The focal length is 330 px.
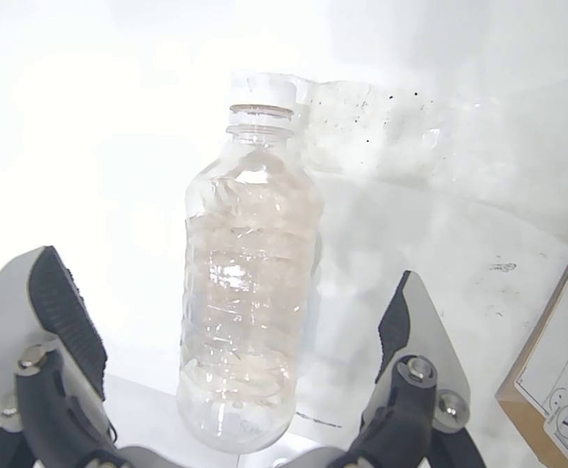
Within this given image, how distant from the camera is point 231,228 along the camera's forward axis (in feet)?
0.458

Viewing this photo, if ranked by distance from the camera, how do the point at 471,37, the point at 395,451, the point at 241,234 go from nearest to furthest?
the point at 395,451
the point at 241,234
the point at 471,37

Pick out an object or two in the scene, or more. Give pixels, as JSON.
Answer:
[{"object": "clear plastic bottle", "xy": [245, 278]}]

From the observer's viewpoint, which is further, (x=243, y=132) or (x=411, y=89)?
(x=411, y=89)

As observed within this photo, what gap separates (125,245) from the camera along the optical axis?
0.682ft

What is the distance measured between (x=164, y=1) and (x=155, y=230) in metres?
0.129

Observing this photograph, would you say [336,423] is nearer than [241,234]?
No

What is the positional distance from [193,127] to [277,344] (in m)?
0.129

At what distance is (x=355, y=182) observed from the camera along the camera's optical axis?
0.190 m

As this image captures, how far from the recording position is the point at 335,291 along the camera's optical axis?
20.2 cm

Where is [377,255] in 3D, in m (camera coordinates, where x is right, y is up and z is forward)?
(0.052, -0.012, 0.196)

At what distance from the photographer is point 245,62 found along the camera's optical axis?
0.596 feet

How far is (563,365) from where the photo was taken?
0.166m

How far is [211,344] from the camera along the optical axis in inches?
5.67

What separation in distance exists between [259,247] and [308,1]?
129mm

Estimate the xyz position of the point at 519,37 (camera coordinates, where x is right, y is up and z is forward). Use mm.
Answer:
(112, 93, 171)

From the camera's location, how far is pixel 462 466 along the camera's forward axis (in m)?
0.076

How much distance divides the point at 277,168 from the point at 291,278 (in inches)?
1.90
